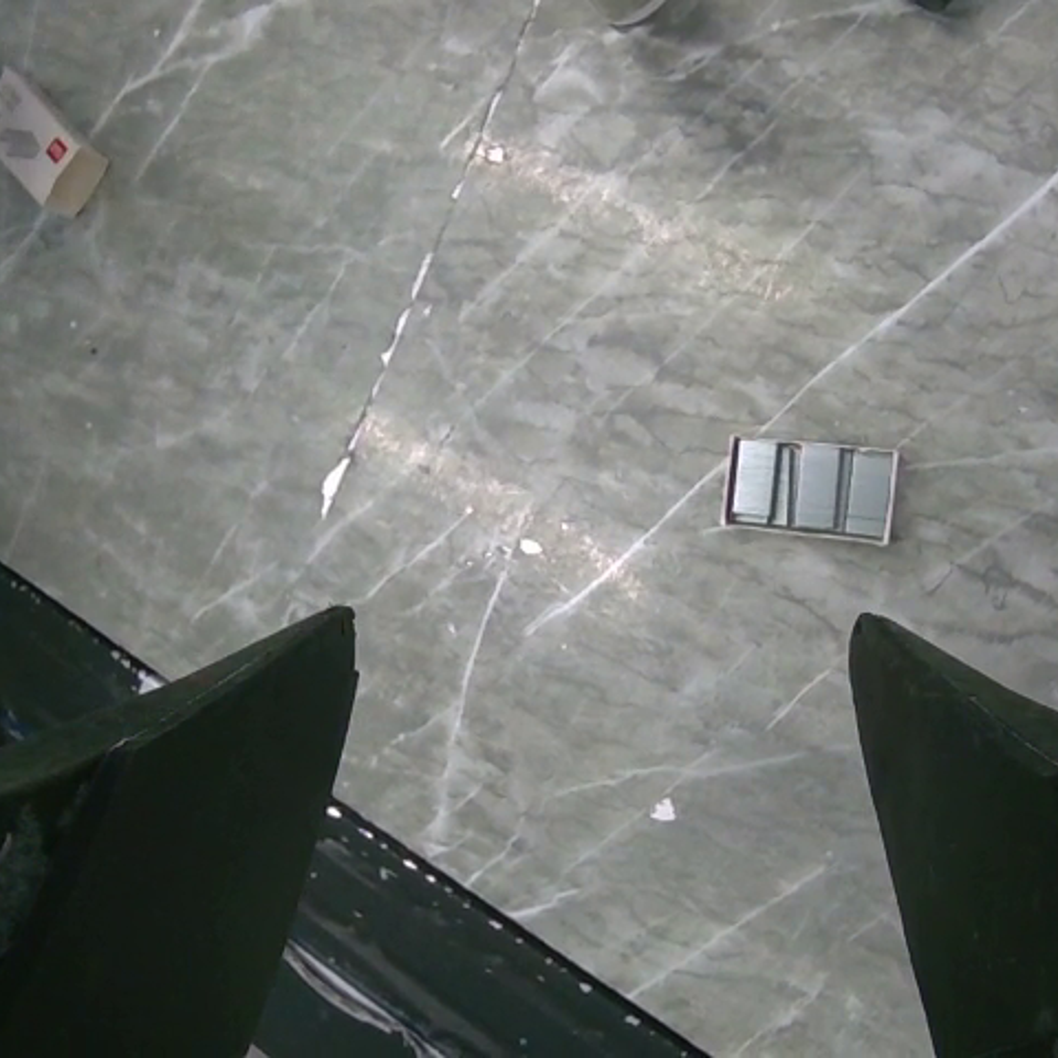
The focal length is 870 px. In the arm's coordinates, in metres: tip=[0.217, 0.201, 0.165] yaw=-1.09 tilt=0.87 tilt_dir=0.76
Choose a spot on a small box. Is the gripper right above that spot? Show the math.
Small box: at (25, 131)
Spot straight below the gripper: (762, 555)
Gap right in the picture ≈ -0.305 m
Gap up in the picture ≈ 0.173 m
Picture right, in the arm's axes = (cos(yaw), sin(yaw)) = (cos(-1.09), sin(-1.09)) = (0.462, -0.887)
Picture up, in the arm's axes = (-sin(yaw), cos(yaw)) = (0.887, 0.462)
Move = gap right * picture right + gap up * picture up = -0.305 * (0.462, -0.887) + 0.173 * (0.887, 0.462) = (0.013, 0.350) m
Target = tip + move = (0.217, 0.201) + (0.013, 0.350) = (0.230, 0.551) m
Length of the move = sqrt(0.013^2 + 0.350^2) = 0.350 m
Lined up (within 0.02 m)? 0.350 >= 0.02, so no
